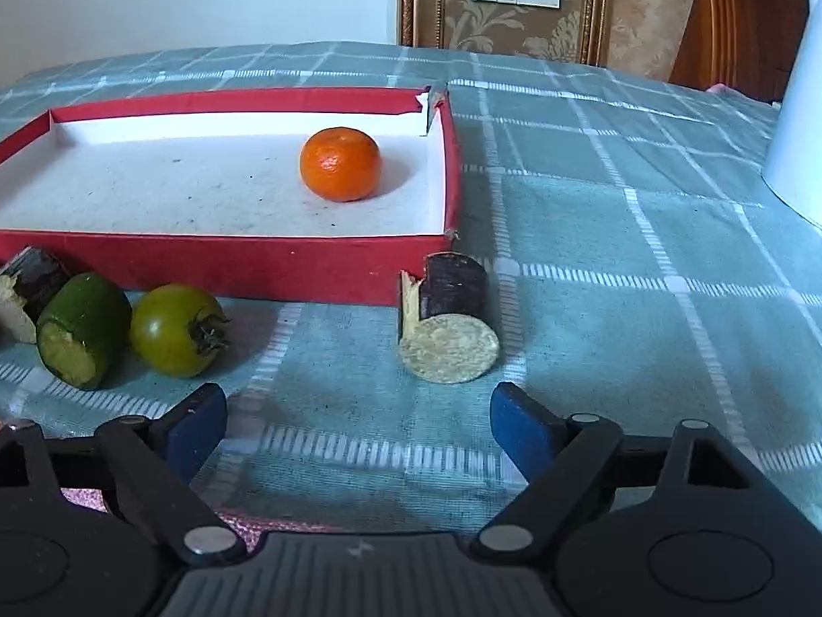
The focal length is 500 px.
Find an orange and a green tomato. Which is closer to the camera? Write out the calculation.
Orange: pixel (339, 158), depth ≈ 25.7 cm
Green tomato: pixel (179, 325), depth ≈ 16.0 cm
Comparison: 16.0 < 25.7
Closer to the camera: green tomato
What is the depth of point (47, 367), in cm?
16.5
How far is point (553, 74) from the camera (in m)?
0.533
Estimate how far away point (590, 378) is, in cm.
17.2
